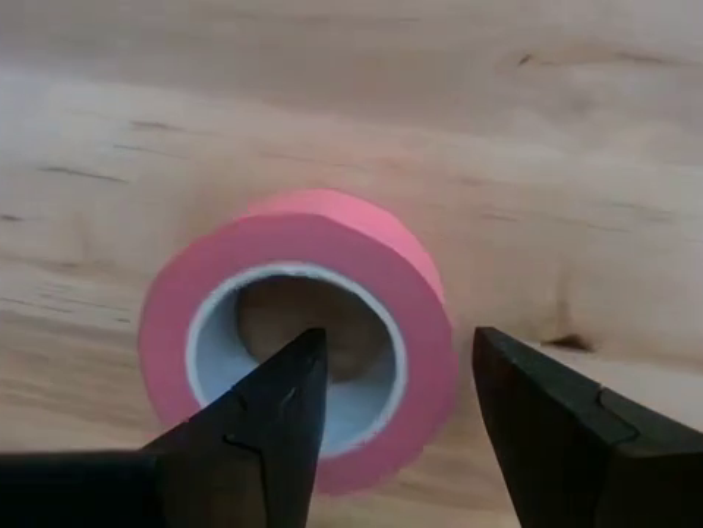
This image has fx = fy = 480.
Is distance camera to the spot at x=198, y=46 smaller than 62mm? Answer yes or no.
no

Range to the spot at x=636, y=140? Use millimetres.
97mm

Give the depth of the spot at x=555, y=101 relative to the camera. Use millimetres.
96mm

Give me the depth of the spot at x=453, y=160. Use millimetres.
101mm

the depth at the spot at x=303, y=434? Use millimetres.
81mm

